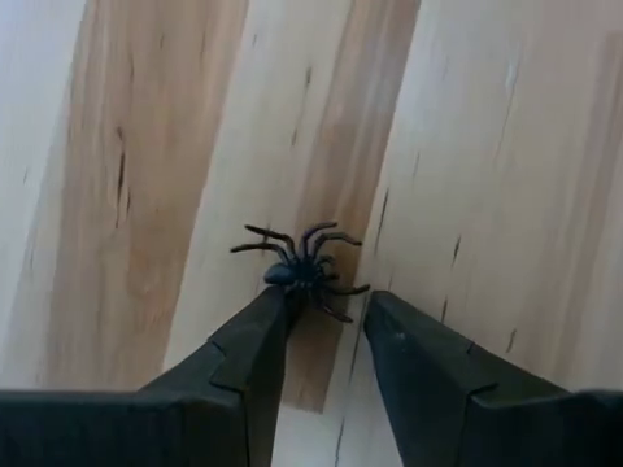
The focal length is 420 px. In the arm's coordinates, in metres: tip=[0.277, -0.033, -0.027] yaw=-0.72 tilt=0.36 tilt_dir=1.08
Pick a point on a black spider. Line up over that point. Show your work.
Black spider: pixel (300, 270)
Spot straight below the gripper: (335, 310)
Offset right in the picture ≈ -0.008 m
Offset up in the picture ≈ 0.012 m
Picture right, in the arm's axes = (cos(yaw), sin(yaw)) = (cos(-0.72), sin(-0.72)) = (0.752, -0.659)
Picture up, in the arm's axes = (-sin(yaw), cos(yaw)) = (0.659, 0.752)
Move = offset right × picture right + offset up × picture up = -0.008 × (0.752, -0.659) + 0.012 × (0.659, 0.752) = (0.002, 0.014) m
New position = tip + move = (0.277, -0.033) + (0.002, 0.014) = (0.279, -0.019) m
Distance to move = √(0.002² + 0.014²) = 0.014 m
Lined up before the move (within 0.02 m)? 0.014 < 0.02, so yes
